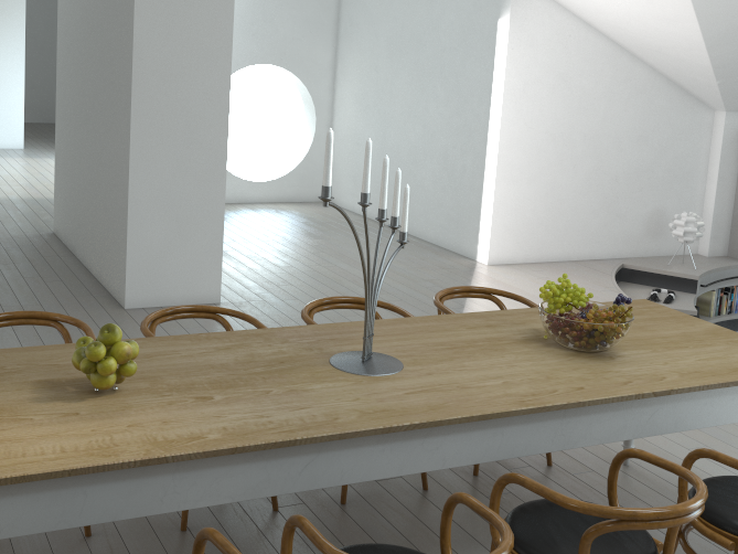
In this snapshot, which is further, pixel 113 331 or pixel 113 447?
pixel 113 331

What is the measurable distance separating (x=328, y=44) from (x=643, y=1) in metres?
4.48

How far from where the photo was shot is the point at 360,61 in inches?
430

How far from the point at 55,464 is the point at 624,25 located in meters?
7.24

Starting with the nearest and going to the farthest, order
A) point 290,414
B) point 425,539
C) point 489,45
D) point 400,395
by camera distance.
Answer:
point 290,414, point 400,395, point 425,539, point 489,45

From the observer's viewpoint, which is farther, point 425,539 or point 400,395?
point 425,539

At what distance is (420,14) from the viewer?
974 centimetres

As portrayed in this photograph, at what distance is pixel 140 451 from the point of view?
2662 millimetres

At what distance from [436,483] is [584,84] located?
18.2 ft

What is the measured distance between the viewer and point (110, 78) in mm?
6900

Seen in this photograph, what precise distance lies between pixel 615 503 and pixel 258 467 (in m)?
1.24

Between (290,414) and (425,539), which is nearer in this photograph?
(290,414)

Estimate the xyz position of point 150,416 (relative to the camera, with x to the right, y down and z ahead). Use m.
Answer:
(-0.65, 0.41, 2.90)

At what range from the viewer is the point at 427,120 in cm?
974

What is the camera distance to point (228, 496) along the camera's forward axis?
282cm

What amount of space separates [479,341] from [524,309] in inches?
23.5

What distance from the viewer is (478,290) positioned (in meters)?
5.06

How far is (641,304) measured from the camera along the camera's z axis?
4.68 metres

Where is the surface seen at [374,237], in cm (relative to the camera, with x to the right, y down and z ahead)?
(5, -40, 985)

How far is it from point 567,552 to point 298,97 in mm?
23525

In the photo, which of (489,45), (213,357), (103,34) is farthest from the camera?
(489,45)

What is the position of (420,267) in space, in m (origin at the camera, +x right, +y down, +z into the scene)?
(0.45, -0.09, 8.69)

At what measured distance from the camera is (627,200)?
960cm
